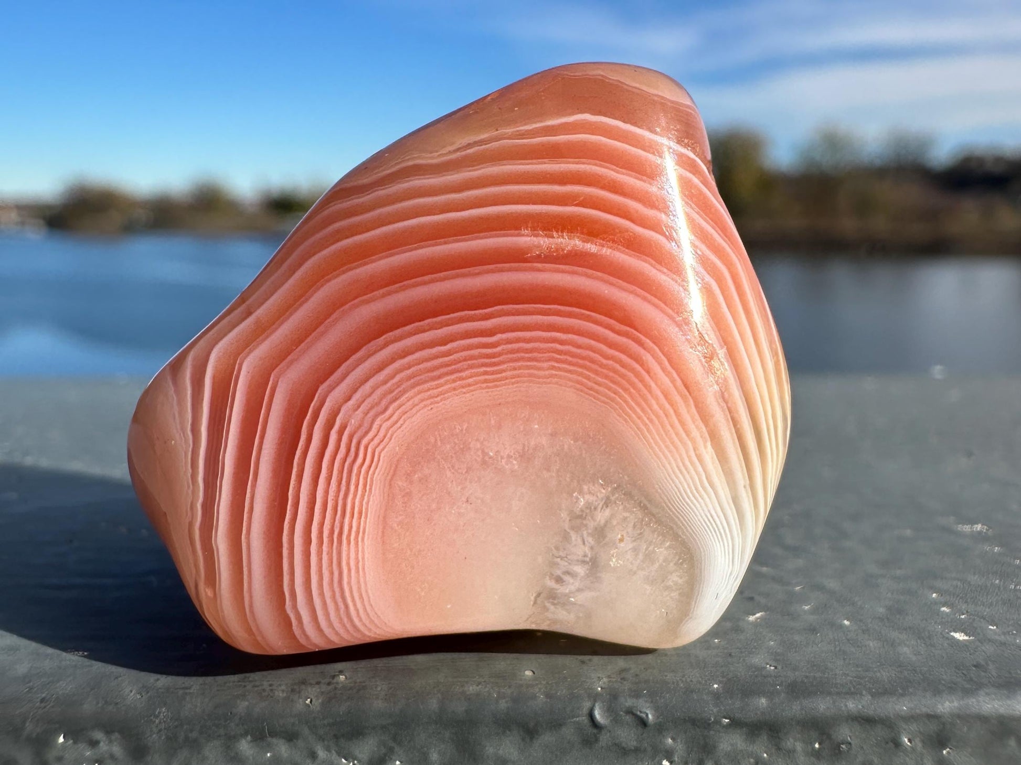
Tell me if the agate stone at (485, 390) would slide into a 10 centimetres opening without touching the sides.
Yes.
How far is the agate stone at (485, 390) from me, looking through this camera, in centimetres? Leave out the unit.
8.0
